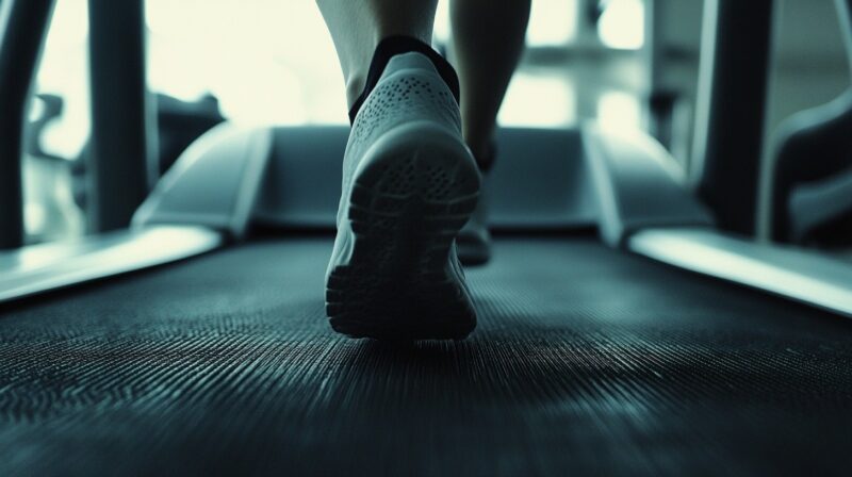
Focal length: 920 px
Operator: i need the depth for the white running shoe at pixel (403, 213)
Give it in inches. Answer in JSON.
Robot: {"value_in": 26}
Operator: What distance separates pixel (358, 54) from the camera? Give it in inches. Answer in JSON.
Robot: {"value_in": 31}
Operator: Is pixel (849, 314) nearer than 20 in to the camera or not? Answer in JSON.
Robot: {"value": false}
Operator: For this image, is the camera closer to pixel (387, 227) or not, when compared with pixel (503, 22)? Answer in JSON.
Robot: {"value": true}
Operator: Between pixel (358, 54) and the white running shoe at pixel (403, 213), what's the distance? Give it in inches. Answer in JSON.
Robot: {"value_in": 7}
